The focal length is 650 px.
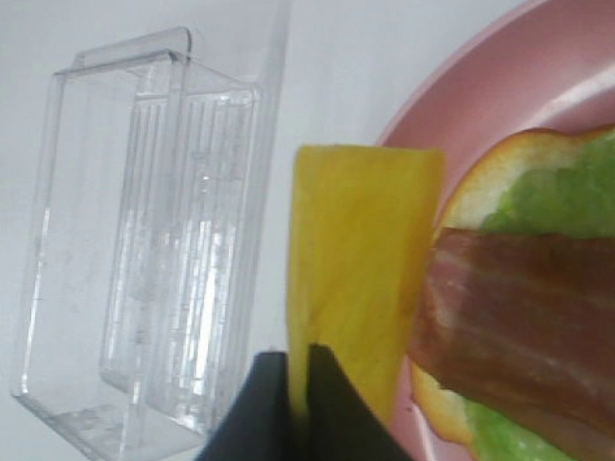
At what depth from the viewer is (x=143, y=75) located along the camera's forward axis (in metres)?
0.391

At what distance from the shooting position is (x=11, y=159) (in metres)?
0.544

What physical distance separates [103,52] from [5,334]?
28.3cm

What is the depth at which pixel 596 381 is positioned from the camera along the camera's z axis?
0.153m

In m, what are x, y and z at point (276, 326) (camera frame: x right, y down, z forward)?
(-0.014, 0.043, 0.289)

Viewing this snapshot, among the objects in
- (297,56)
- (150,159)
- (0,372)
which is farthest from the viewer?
(0,372)

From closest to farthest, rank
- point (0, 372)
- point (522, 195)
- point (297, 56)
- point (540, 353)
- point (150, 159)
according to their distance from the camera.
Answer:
point (540, 353), point (522, 195), point (297, 56), point (150, 159), point (0, 372)

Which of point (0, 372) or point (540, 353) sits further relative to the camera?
point (0, 372)

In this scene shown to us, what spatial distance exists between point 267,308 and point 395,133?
118 mm

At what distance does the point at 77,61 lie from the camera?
36.0cm

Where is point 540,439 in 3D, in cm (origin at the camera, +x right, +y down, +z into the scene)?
(5.9, 5.3, 16.9)

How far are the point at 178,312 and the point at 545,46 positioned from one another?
0.223 metres

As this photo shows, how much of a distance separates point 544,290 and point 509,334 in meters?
0.014

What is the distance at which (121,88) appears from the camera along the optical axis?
40.4 cm

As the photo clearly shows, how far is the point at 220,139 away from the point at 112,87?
12.4 cm

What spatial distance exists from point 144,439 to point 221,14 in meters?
0.218

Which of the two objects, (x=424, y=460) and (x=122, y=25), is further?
(x=122, y=25)

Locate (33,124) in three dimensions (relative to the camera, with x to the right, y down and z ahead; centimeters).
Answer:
(-22.0, -8.5, 51.5)

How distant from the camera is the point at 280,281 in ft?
0.953

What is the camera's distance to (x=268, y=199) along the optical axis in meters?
0.300

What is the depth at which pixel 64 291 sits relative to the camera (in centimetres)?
42.3

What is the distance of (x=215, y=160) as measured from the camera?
0.328m

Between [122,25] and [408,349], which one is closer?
[408,349]
